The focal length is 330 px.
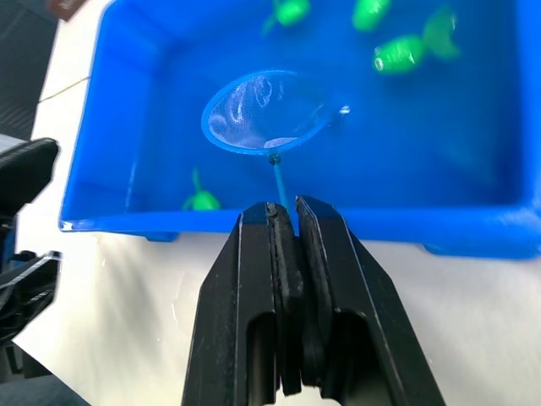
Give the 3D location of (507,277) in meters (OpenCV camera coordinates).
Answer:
(0.096, 0.031, 0.133)

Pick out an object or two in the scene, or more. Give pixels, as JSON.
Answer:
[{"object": "small blue hand net", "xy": [266, 112]}]

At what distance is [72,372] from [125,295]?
11.4cm

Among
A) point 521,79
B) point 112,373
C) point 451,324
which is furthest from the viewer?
point 112,373

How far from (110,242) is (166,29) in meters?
0.204

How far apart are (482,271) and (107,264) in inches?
12.08

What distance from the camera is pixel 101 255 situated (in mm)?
330

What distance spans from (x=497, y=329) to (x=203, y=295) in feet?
0.422

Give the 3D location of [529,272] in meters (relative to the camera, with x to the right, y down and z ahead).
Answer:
(0.102, 0.029, 0.129)

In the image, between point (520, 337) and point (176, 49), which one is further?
point (176, 49)

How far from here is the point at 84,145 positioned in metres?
0.247

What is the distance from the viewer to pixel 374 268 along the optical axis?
2.58 inches

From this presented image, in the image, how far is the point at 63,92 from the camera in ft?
1.698

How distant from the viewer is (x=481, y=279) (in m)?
0.138

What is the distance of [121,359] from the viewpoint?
0.888 ft

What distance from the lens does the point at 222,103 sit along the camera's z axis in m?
0.199

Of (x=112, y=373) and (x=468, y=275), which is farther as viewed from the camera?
(x=112, y=373)

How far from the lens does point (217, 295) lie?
62 mm
